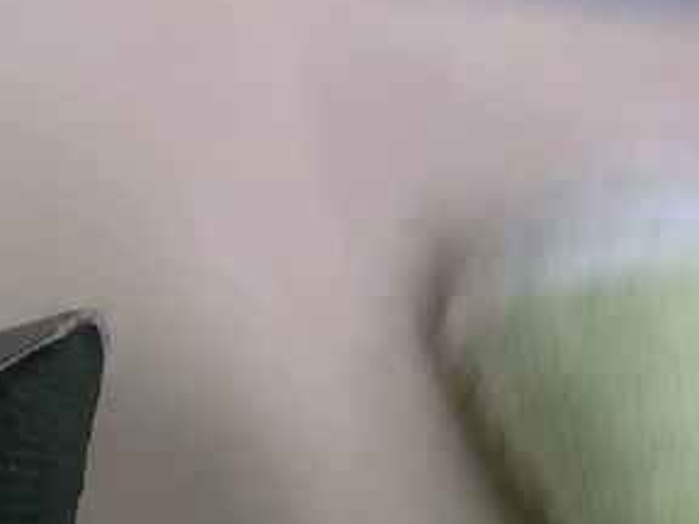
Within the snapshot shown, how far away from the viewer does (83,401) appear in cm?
9.6

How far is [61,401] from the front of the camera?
90 millimetres

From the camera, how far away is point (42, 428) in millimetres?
85

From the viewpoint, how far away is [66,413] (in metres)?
0.09

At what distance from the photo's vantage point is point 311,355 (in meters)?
0.18

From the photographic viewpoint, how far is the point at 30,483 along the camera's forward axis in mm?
82
